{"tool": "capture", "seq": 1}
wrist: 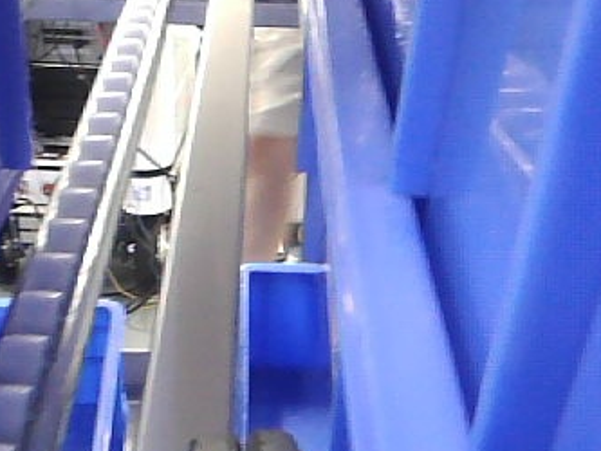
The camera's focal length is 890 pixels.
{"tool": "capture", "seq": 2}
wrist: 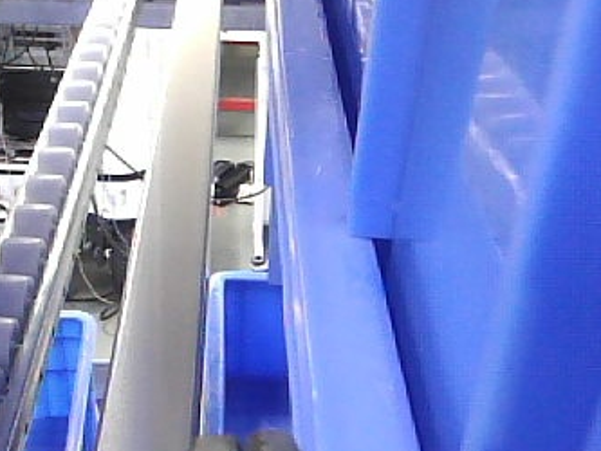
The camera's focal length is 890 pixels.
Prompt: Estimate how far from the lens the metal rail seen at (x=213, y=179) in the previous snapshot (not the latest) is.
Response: 60.6 centimetres

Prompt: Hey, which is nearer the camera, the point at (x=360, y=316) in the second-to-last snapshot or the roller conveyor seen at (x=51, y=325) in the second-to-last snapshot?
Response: The point at (x=360, y=316) in the second-to-last snapshot

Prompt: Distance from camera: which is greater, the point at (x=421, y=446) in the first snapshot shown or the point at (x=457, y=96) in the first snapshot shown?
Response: The point at (x=457, y=96) in the first snapshot shown

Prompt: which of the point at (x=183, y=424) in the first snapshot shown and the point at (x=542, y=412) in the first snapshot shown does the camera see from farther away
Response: The point at (x=183, y=424) in the first snapshot shown

